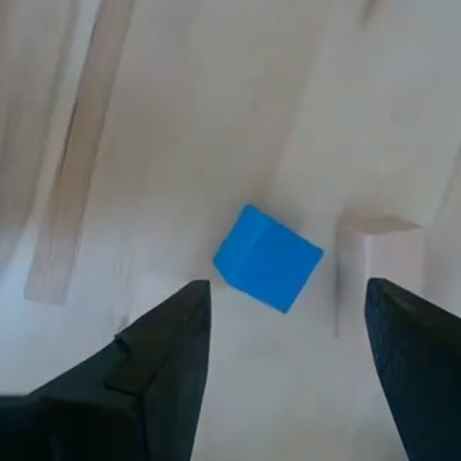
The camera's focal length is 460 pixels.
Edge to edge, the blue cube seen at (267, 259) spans 39 millimeters.
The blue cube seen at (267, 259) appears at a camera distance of 176 millimeters.
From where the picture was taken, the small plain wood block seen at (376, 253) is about 214 millimeters away.
